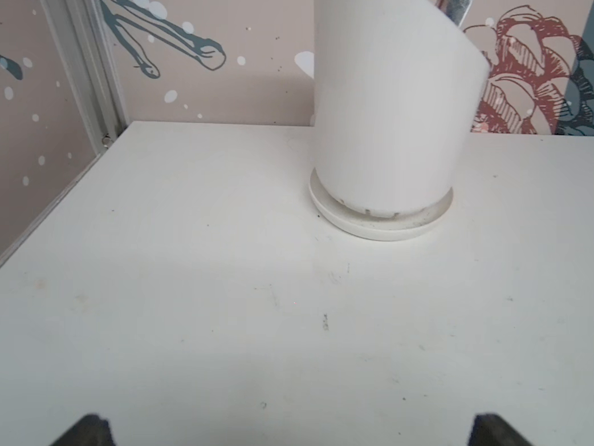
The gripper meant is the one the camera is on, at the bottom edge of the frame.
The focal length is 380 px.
Looking at the image, does the white cup at [401, 71] sit to the right of the end effector?
=> Yes.
Robot, how far forward along the gripper's pointing direction is the white cup at [401, 71] from your fingertips, in inches?
=> 6 inches.
In the wrist-mounted camera's frame, is an up or a down shift needed to point at the white cup at [401, 71]?
=> Up.
